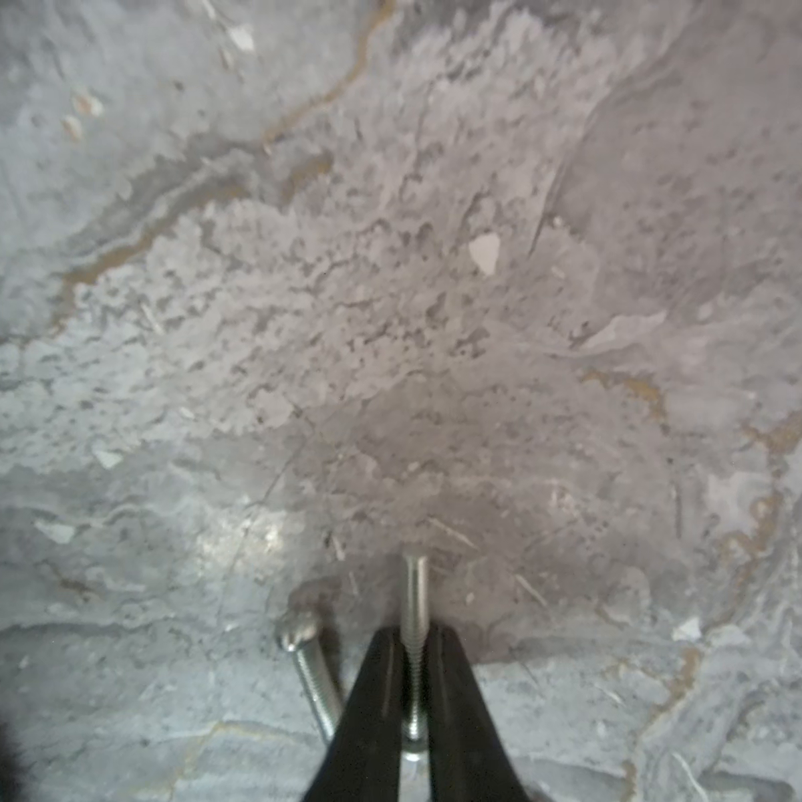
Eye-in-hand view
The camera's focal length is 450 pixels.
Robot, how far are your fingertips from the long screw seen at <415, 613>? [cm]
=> 1.0 centimeters
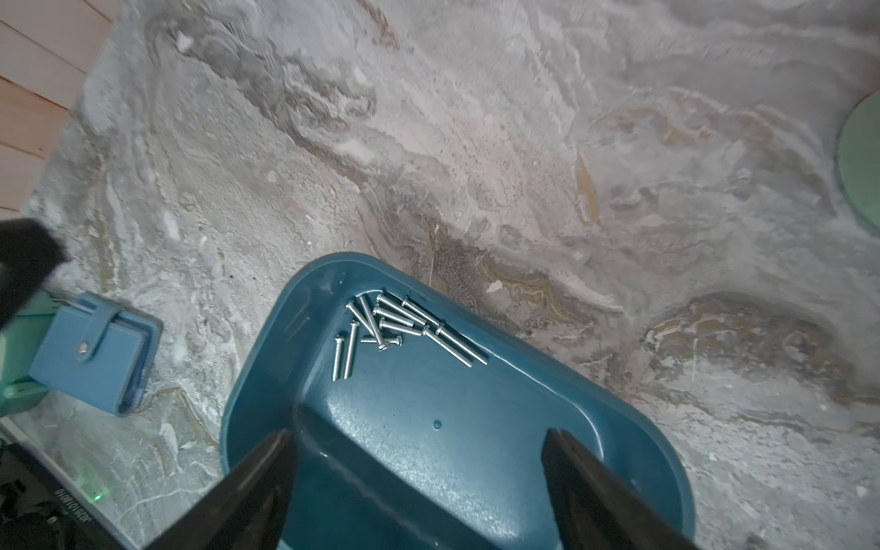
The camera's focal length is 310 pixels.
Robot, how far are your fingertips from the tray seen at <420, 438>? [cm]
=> 15.4 centimeters
